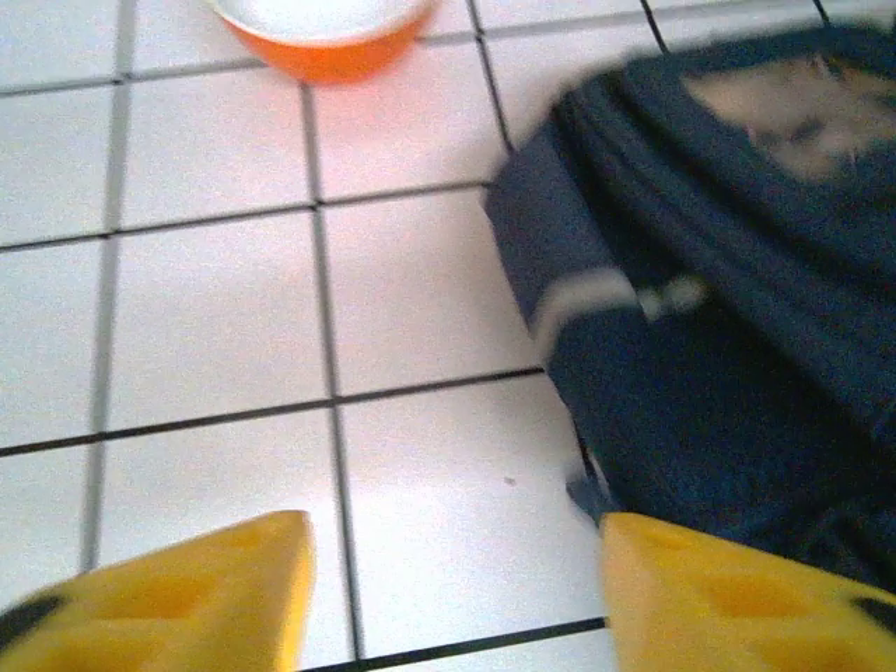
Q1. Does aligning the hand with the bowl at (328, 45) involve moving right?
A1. no

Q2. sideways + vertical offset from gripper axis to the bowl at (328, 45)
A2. left: 5.4 cm; up: 8.0 cm

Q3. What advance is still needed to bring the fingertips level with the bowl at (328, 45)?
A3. approximately 20.3 cm

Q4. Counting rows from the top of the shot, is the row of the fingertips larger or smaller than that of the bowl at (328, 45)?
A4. larger

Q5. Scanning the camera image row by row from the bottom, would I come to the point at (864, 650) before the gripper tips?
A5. yes

